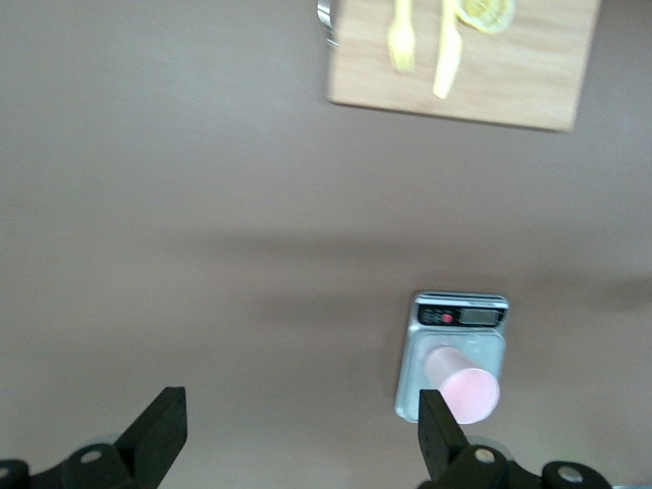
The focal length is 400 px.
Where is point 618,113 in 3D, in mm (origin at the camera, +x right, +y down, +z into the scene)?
(403, -188, 544)

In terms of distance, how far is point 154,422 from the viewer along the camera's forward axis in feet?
0.405

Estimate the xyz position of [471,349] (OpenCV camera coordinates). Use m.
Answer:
(0.204, 0.145, 0.564)

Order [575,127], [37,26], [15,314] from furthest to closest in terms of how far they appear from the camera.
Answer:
[575,127]
[15,314]
[37,26]

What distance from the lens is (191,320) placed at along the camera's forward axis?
530mm

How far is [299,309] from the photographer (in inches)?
21.61

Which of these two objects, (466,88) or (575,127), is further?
(575,127)

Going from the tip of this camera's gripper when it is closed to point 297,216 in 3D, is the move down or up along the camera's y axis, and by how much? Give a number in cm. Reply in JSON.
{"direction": "up", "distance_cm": 10.4}

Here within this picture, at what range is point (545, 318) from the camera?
2.015 ft

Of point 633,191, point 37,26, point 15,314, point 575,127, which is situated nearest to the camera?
point 37,26

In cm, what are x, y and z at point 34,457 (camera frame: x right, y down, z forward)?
(-41.2, 29.2, 54.8)

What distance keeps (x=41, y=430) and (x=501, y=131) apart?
748mm

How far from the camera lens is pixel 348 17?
1.511 feet

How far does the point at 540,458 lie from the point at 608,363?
8.06 inches

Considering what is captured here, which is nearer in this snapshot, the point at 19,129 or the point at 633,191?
the point at 19,129

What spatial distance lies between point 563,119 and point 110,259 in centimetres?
62.4

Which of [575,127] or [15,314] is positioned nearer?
[15,314]

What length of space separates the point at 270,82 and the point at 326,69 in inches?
2.72

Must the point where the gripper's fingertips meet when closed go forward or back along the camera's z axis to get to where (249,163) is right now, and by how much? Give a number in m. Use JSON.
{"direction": "forward", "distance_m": 0.325}

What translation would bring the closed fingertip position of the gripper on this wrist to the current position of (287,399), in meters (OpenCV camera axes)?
(-0.051, 0.161, 0.419)

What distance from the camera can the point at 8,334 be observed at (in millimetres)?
499

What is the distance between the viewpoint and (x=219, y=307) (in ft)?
1.744

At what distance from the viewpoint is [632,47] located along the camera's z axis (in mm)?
523

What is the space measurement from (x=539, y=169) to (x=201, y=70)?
46.2 cm

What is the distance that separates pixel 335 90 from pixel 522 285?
394 mm

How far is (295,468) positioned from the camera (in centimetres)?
61.8

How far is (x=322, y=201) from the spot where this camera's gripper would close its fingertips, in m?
0.372
